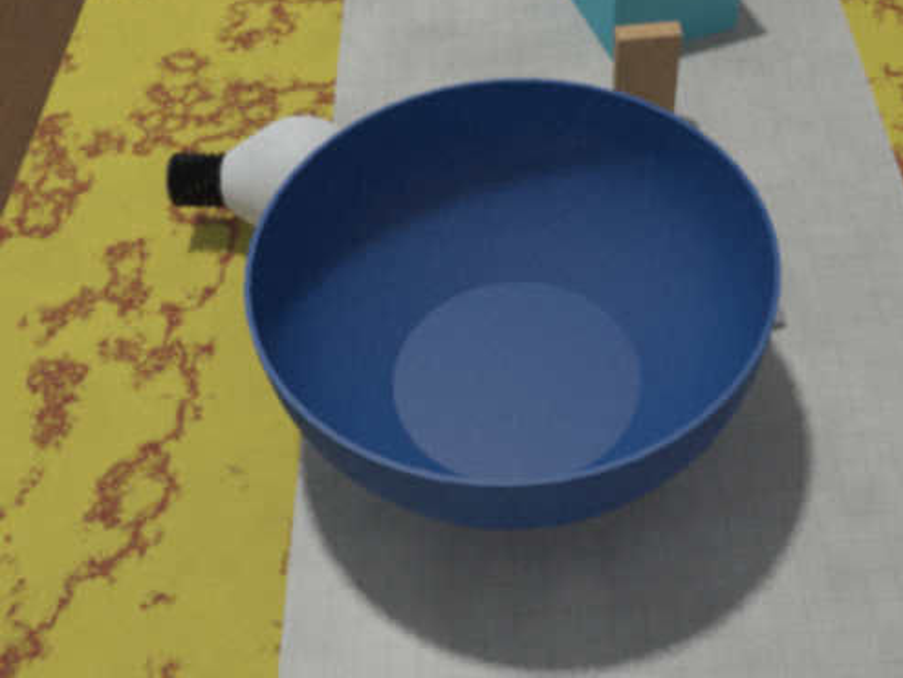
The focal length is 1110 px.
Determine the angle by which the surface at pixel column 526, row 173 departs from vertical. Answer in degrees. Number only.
28
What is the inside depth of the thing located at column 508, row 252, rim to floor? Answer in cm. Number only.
7.7
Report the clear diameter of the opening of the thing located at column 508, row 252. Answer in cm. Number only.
18.6
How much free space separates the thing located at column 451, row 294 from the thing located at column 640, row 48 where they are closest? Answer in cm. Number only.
6.3
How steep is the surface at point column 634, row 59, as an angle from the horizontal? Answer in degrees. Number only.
90
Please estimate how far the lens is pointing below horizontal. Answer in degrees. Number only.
53
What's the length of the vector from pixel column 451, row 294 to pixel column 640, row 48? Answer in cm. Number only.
14.4
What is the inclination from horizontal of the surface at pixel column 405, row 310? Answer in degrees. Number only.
35
